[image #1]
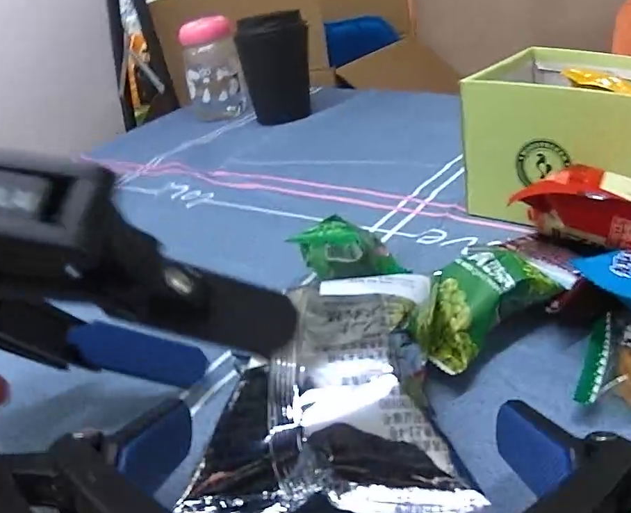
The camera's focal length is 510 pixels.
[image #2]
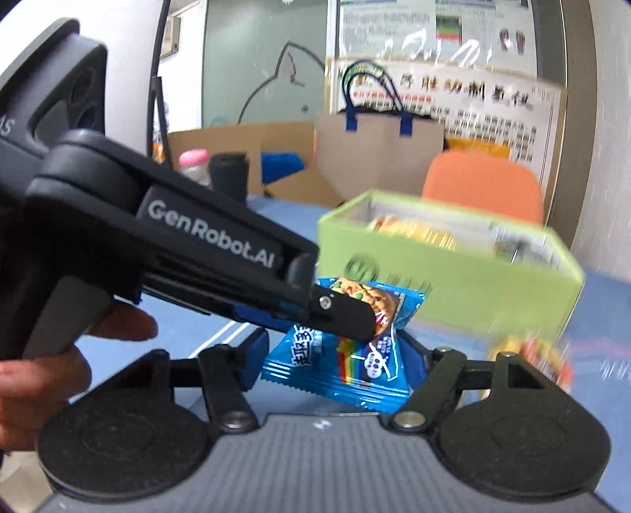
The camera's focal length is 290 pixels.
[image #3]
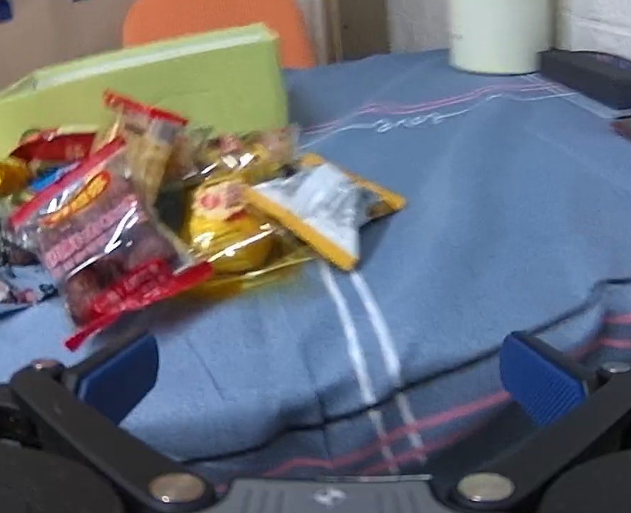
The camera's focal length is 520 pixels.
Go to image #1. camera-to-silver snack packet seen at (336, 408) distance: 0.145 meters
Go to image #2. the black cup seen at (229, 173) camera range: 0.518 meters
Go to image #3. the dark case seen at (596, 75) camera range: 0.463 meters
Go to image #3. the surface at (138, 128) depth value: 0.298 meters
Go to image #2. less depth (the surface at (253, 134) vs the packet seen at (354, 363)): the packet seen at (354, 363)
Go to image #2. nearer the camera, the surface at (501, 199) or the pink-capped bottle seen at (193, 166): the pink-capped bottle seen at (193, 166)
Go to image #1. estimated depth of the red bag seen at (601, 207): 0.196 meters
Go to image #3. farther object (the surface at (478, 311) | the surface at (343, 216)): the surface at (343, 216)
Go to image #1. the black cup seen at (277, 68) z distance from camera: 0.547 meters
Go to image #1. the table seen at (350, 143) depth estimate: 0.483 meters
